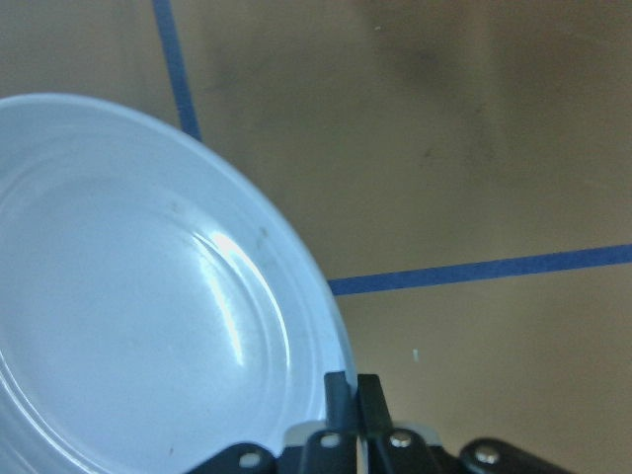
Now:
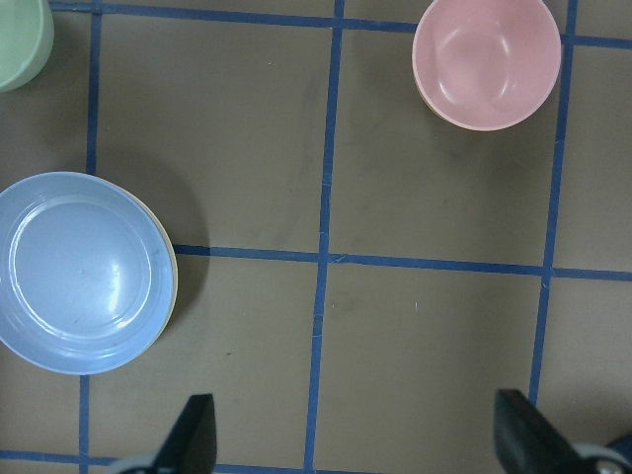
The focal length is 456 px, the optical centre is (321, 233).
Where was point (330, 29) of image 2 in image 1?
out of view
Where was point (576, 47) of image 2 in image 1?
out of view
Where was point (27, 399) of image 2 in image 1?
out of view
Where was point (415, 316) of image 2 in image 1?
[415, 375]
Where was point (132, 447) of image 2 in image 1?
out of view
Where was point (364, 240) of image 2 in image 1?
hidden
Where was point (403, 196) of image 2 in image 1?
[341, 162]
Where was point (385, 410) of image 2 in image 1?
out of view
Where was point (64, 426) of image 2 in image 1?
out of view
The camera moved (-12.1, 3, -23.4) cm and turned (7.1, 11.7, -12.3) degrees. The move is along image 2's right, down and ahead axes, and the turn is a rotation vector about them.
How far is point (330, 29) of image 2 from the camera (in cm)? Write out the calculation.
In image 1: out of view, so can't triangulate
Depth ~ 46.6 cm
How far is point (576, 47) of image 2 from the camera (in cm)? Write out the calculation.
In image 1: out of view, so can't triangulate
Depth ~ 47.1 cm
